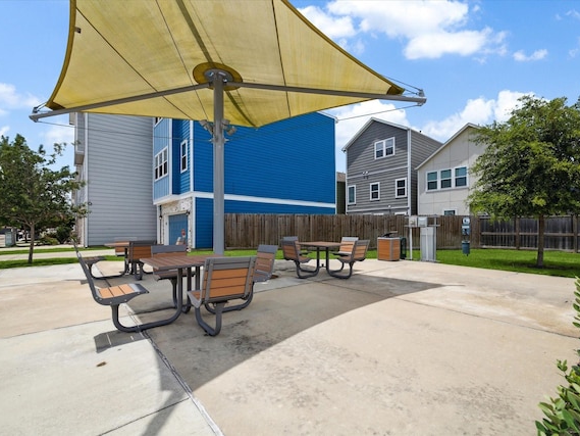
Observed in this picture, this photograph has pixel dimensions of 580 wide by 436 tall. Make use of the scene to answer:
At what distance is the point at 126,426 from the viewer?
6.95 ft

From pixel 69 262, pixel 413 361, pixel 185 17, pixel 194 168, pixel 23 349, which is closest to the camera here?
pixel 413 361

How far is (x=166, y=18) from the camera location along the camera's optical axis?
4891 millimetres

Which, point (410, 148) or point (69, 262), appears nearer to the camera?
point (69, 262)

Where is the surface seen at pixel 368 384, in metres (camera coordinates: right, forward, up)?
(0.70, 2.58, -1.47)

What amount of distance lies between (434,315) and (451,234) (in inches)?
590

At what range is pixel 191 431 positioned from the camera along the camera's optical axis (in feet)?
6.67

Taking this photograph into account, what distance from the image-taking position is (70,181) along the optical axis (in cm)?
1238

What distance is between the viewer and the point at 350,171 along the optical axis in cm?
2650

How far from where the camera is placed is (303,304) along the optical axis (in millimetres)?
5135

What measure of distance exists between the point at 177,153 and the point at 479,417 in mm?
17774

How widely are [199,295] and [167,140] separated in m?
15.7

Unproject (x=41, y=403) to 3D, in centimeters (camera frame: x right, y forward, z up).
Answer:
(-202, 245, -151)

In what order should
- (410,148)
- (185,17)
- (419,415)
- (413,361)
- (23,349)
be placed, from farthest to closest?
(410,148) > (185,17) > (23,349) > (413,361) > (419,415)

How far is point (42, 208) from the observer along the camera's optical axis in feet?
37.9

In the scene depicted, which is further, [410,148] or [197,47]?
[410,148]

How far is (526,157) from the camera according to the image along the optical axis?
931cm

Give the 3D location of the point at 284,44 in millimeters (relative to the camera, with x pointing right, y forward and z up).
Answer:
(-86, 5338, 3144)

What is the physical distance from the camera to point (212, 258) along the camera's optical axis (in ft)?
11.4

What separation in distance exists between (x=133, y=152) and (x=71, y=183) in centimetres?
885

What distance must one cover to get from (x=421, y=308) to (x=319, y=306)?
1.70 m

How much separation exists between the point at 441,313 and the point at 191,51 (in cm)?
659

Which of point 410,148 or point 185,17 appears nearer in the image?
point 185,17
